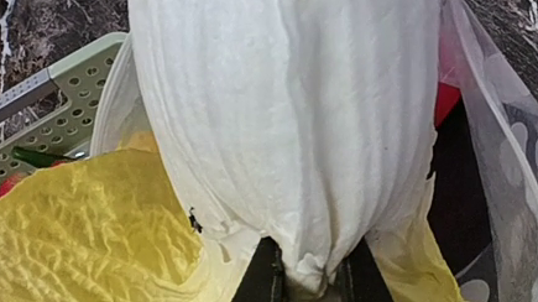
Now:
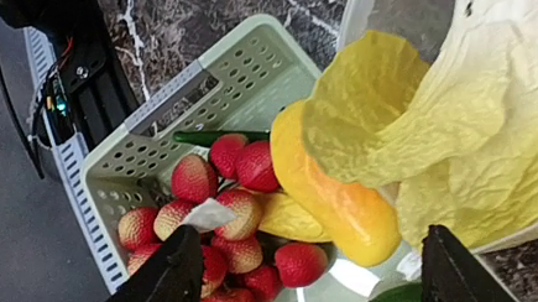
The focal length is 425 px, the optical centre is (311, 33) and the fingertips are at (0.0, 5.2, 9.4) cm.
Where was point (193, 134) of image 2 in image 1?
[34, 153]
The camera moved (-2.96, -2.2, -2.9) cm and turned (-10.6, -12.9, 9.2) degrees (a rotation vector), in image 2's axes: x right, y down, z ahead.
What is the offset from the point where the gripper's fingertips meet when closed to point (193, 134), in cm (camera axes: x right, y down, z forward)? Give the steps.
Same point in image 1: (34, 153)
Lens distortion: too large to triangulate
Estimated depth ≈ 33.7 cm
Right of the camera ≈ -9.8 cm
Down from the camera ≈ 8.4 cm
Offset = (right, down, depth) - fingertips = (-9.8, 8.4, 33.7) - (0.0, 5.2, 9.4) = (-9.8, 3.2, 24.3) cm
Between the fingers? no
